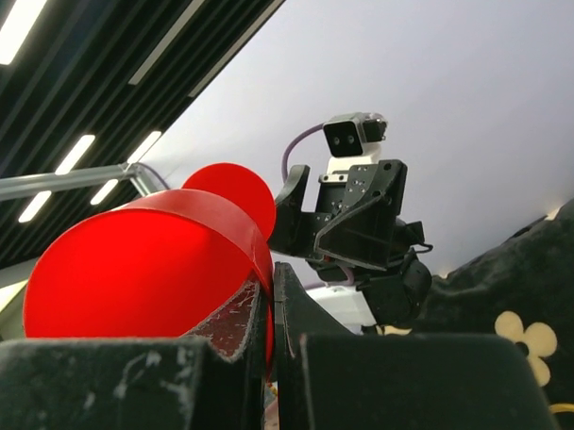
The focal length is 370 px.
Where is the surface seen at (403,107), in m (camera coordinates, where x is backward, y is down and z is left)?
(-0.743, -0.215, -0.234)

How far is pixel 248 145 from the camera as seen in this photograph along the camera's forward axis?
89.1cm

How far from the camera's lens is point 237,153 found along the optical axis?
906 mm

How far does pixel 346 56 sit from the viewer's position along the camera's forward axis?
76.0cm

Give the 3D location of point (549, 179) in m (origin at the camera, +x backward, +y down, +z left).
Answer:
(-0.677, -0.065, -0.484)

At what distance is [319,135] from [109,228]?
0.719m

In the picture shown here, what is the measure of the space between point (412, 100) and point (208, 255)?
0.685 meters

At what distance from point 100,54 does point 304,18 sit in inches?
72.84

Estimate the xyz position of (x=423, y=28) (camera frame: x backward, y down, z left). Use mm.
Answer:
(-698, -354, -259)

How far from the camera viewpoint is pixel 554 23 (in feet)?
2.053

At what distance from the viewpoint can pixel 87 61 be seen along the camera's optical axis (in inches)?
83.67

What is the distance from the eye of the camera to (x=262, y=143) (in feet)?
2.873

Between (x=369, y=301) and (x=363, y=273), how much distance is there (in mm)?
38

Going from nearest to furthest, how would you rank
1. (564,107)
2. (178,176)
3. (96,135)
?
(564,107)
(178,176)
(96,135)

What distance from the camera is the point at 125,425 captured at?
0.095 feet

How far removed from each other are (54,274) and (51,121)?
107.02 inches

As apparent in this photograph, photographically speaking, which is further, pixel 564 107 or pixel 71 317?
pixel 564 107

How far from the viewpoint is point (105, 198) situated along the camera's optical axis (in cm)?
397.9

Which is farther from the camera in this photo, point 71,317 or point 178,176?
point 178,176

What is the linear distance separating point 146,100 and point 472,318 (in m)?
2.854

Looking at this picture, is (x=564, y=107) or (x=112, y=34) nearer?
(x=564, y=107)

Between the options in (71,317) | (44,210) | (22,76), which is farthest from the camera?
(44,210)

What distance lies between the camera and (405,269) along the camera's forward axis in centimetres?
41.9
